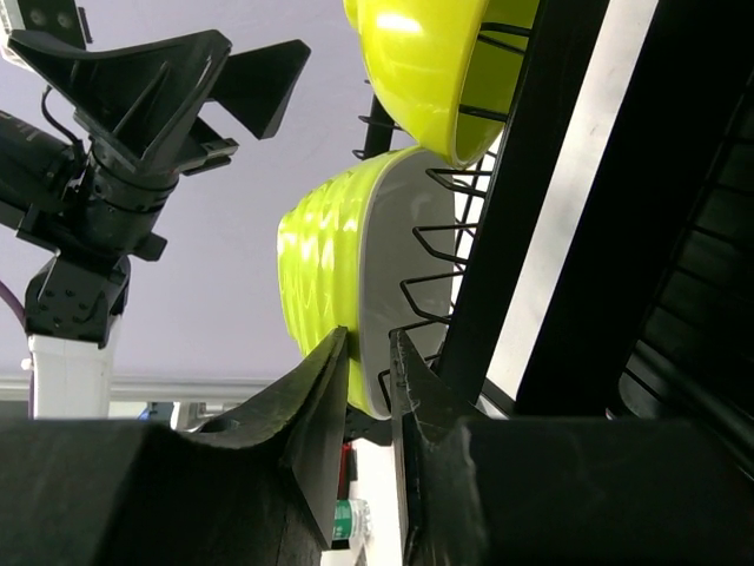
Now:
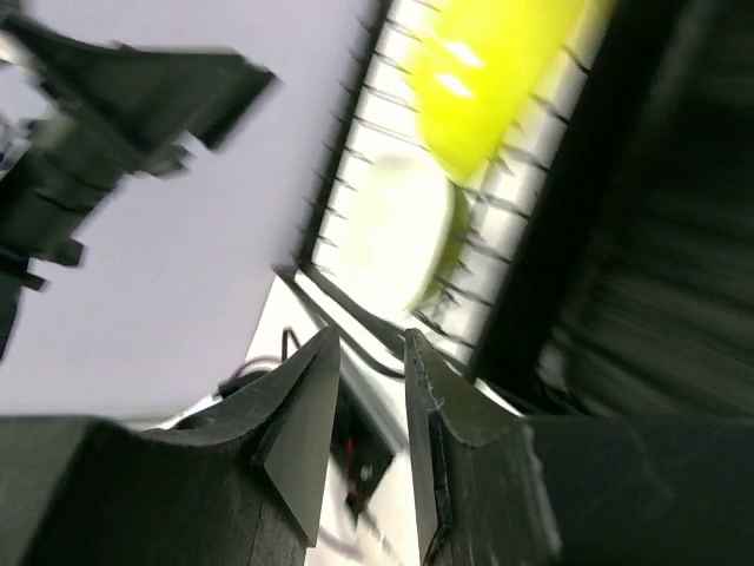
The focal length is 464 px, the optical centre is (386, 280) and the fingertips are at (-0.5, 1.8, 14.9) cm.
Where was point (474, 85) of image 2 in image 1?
[420, 17]
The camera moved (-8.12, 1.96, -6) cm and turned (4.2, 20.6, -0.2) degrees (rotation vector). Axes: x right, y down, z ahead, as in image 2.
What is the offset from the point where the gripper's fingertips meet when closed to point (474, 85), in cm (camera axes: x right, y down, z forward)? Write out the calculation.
Same point in image 1: (420, 17)
Lens distortion: small
With the camera's turn undone = (420, 17) rotated by (-4.2, -20.6, 0.2) degrees = (252, 51)
Parallax in x = 252 - 474 = -222 px
Pixels from centre = 252 - 386 = -134 px
Depth = (focal length * move right - pixels from centre * move ahead) / parallax = (464 * (-8.12) - (-134) * (-6)) / (-222) = (-3767.68 - 804) / (-222) = -4571.68 / (-222) = 20.6 cm
Right of the camera = (x - centre x) * depth / focal length = (474 - 386) * 20.6 / 464 = 3.9 cm
Down from the camera = (y - centre y) * depth / focal length = (85 - 280) * 20.6 / 464 = -8.7 cm
From the fingertips = (right, down, depth) - fingertips = (3.9, -8.7, 20.6) - (-0.5, 1.8, 14.9) = (4.4, -10.5, 5.7) cm
Between the fingers? no
